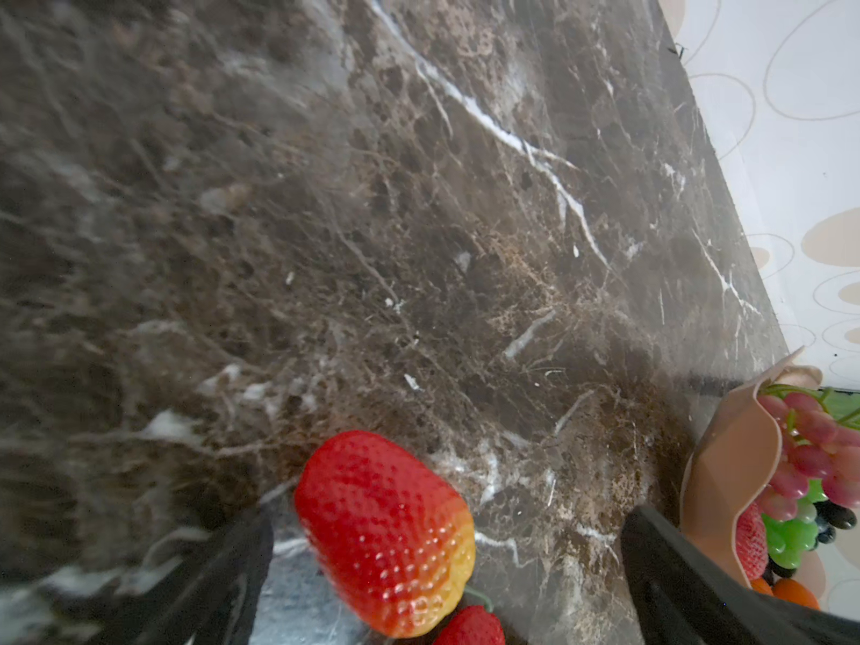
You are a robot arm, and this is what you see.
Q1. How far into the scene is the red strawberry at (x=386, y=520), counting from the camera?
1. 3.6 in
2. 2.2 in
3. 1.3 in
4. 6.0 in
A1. 1

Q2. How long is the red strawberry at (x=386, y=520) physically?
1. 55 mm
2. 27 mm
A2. 1

